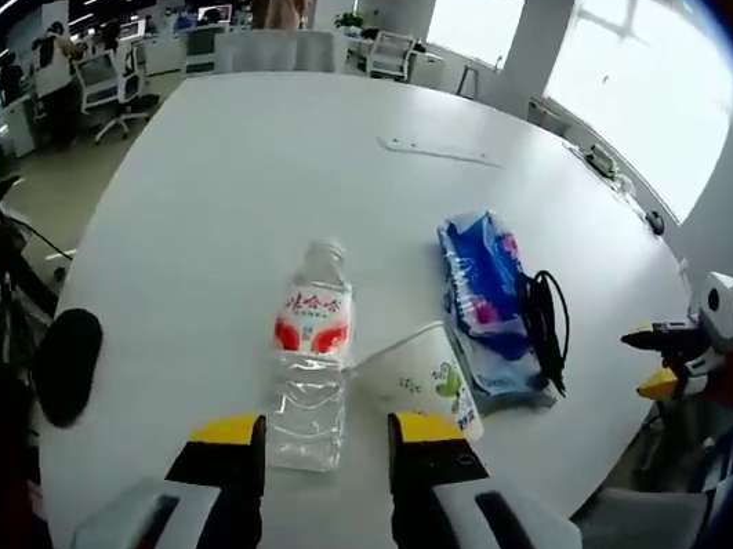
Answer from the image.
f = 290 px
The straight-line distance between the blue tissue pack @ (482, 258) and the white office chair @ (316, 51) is 0.999 m.
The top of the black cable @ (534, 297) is 0.062 m above the table.
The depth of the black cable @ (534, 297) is 0.204 m.
